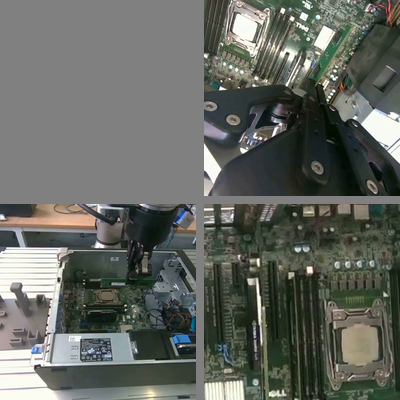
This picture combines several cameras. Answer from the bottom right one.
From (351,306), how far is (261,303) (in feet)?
0.43

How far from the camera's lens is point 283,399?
359 millimetres

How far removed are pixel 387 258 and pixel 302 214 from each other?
0.11 meters

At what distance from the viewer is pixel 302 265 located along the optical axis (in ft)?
1.22

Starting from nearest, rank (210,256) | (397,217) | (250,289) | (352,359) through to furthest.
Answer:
1. (250,289)
2. (210,256)
3. (352,359)
4. (397,217)

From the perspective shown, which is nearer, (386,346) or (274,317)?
(274,317)

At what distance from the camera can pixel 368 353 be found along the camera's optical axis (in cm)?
37.8

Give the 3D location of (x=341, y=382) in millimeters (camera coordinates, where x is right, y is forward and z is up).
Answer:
(44, 373, -93)

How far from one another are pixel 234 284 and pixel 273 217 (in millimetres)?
83

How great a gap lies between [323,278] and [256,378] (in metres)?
0.14

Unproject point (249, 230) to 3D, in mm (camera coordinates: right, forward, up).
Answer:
(-58, 353, 79)

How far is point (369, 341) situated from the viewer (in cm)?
37.9

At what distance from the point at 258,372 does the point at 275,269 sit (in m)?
0.12

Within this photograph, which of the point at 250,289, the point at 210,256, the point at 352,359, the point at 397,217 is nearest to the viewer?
the point at 250,289

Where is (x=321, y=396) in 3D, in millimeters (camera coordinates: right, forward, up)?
(22, 361, -107)

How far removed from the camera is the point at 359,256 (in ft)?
1.27

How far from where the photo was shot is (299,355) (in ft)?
1.19

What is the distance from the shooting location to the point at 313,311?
37.0 centimetres

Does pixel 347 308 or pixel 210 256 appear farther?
pixel 347 308

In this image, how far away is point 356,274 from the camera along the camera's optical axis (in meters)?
0.39

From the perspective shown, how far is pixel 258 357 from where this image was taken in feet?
1.11

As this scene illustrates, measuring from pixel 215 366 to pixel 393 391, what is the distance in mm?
210

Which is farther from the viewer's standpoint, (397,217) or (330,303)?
(397,217)
